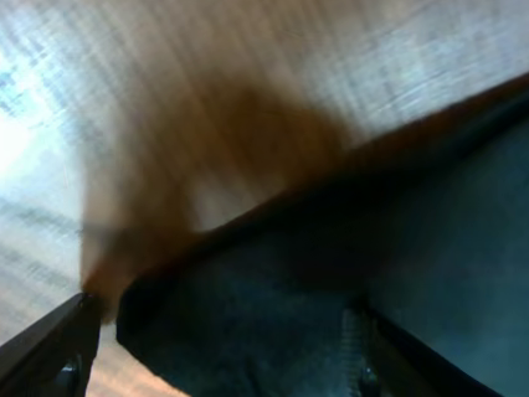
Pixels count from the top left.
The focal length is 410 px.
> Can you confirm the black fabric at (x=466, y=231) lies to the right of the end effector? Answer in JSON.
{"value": true}
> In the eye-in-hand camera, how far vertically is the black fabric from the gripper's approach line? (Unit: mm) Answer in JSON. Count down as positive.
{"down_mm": -27}
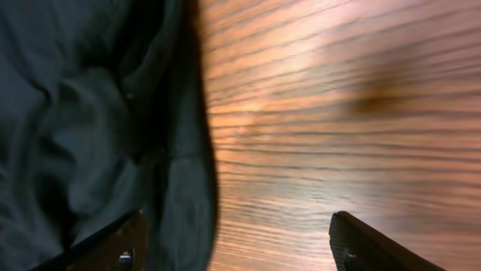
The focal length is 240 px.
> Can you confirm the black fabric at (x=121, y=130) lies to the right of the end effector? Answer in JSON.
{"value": false}
